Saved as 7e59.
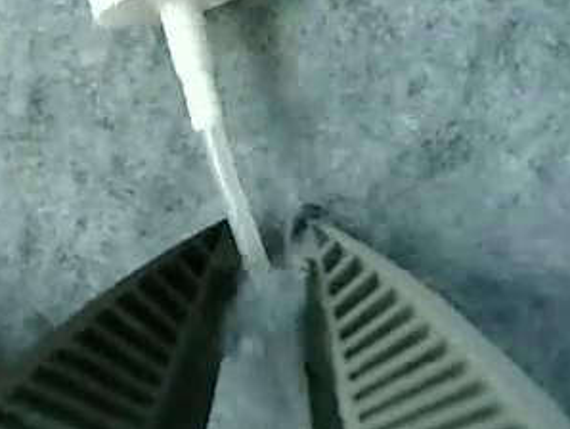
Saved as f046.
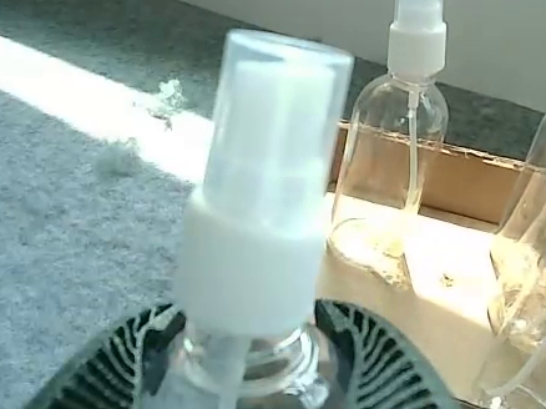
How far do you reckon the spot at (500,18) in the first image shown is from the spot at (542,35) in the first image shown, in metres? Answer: 0.006
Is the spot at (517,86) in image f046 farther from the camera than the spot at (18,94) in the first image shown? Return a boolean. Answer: True
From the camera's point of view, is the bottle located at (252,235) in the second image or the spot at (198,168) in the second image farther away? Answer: spot at (198,168) in the second image
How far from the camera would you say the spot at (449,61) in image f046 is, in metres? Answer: 0.435
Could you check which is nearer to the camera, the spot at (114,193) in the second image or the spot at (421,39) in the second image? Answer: spot at (421,39) in the second image
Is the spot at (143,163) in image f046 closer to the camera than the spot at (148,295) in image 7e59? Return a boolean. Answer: False
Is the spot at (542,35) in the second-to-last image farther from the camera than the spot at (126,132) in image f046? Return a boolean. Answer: False
